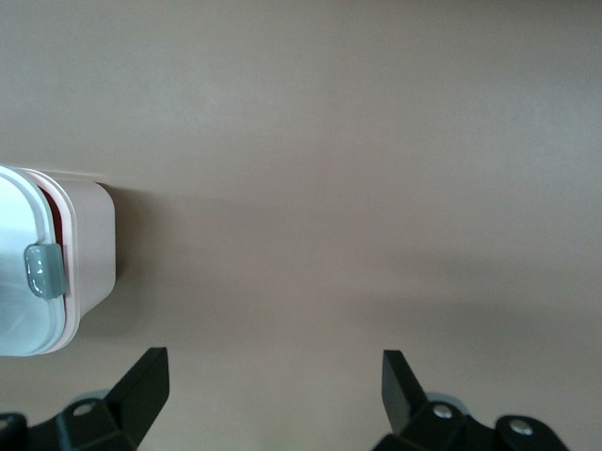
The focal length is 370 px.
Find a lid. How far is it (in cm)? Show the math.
Pixel: (32, 272)
Edges: (32, 182), (32, 354)
Apparent size = 354 - 182 = 172 px
Real size ≈ 20.8 cm
Distance from the camera = focal length × real size / apparent size = 370 × 20.8 / 172 = 44.7 cm
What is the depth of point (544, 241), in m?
0.537
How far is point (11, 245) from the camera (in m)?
0.407
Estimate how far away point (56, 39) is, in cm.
53.4
